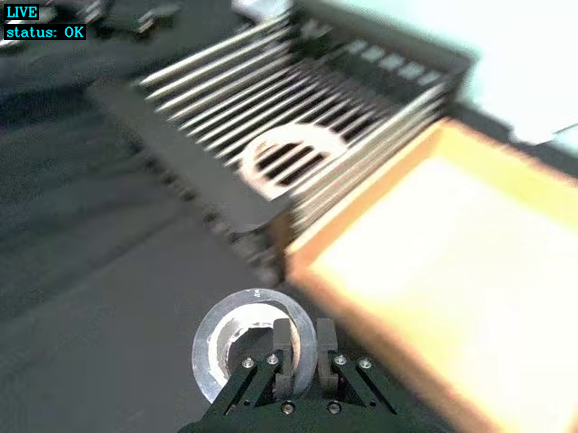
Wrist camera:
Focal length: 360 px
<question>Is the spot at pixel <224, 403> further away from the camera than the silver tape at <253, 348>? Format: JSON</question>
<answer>{"estimate": false}</answer>
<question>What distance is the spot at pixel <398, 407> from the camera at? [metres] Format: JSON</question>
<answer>{"estimate_m": 0.133}</answer>
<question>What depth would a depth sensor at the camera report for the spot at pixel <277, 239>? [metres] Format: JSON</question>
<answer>{"estimate_m": 0.224}</answer>
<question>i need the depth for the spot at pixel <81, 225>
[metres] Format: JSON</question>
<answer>{"estimate_m": 0.316}</answer>
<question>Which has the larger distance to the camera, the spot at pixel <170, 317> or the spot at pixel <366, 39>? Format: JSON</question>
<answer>{"estimate": "spot at pixel <366, 39>"}</answer>
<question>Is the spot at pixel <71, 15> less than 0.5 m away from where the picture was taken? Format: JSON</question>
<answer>{"estimate": true}</answer>
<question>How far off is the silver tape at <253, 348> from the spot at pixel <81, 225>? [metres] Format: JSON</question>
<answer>{"estimate_m": 0.196}</answer>
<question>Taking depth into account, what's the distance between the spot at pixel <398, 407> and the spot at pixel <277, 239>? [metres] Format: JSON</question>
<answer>{"estimate_m": 0.119}</answer>
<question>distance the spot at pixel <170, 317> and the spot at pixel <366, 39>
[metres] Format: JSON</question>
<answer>{"estimate_m": 0.311}</answer>
